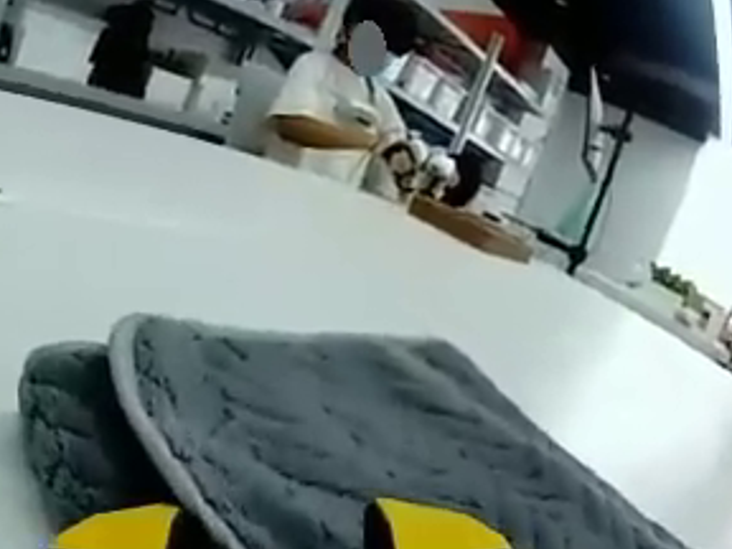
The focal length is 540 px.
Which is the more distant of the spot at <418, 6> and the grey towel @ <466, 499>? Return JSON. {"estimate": "spot at <418, 6>"}
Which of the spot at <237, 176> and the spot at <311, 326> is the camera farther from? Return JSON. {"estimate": "spot at <237, 176>"}
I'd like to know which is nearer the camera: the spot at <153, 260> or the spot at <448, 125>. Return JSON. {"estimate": "spot at <153, 260>"}
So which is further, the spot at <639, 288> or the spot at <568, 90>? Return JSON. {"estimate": "spot at <568, 90>"}
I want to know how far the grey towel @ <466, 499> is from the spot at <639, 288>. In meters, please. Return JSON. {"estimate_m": 3.47}
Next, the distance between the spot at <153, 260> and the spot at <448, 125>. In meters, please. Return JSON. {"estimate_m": 3.49}
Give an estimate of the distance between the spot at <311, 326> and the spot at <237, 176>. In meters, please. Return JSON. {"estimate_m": 0.50}
